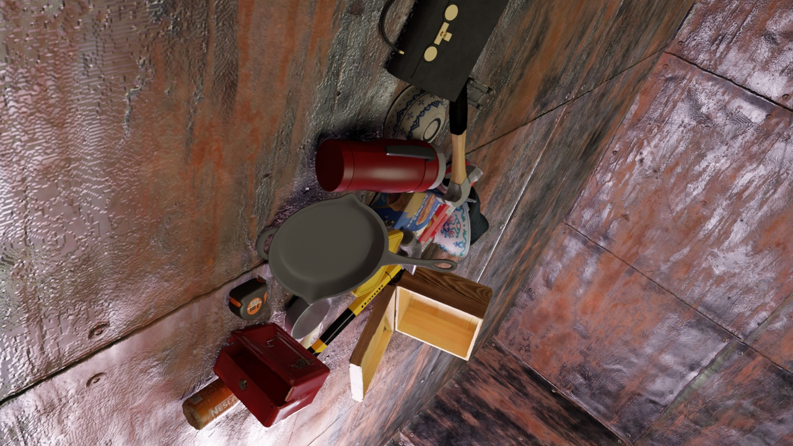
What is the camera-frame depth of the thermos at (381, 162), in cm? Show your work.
Edges: (315, 166), (446, 166)
Physical span parallel to the image plane ≈ 19.9 cm
Apparent span = 446 − 315 = 131 px
Focal length ≈ 570 px
Distance = focal length × physical span / apparent span = 570 × 19.9 / 131 = 86.6 cm
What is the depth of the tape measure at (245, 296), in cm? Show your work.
Edges: (250, 279), (250, 321)
Physical span parallel to the image plane ≈ 6.6 cm
Apparent span = 321 − 279 = 42 px
Distance = focal length × physical span / apparent span = 570 × 6.6 / 42 = 89.6 cm
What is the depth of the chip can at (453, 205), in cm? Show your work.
Edges: (466, 161), (466, 247)
Physical span parallel to the image plane ≈ 19.3 cm
Apparent span = 247 − 161 = 86 px
Distance = focal length × physical span / apparent span = 570 × 19.3 / 86 = 127.9 cm
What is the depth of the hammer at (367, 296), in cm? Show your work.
Edges: (406, 230), (317, 356)
Physical span parallel to the image plane ≈ 30.5 cm
Apparent span = √((406 − 317)² + (356 − 230)²) = 154 px
Distance = focal length × physical span / apparent span = 570 × 30.5 / 154 = 112.9 cm
